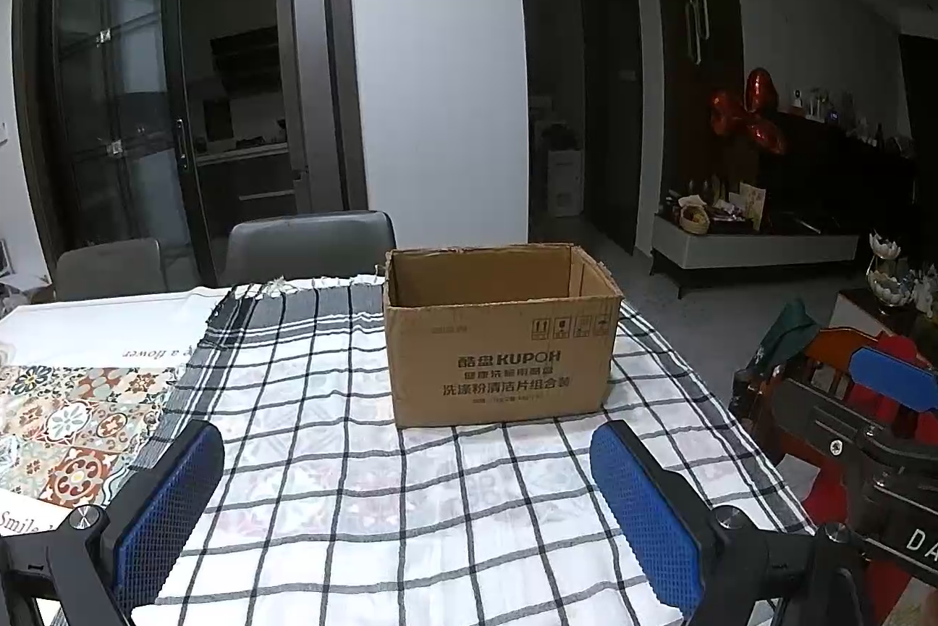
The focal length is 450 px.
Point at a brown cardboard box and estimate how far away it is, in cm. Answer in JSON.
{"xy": [501, 340], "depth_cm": 41.4}
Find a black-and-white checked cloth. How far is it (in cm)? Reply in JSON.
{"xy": [412, 564], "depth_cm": 31.6}
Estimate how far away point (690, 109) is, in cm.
206.6
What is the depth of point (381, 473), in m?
0.413
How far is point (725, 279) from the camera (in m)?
2.268
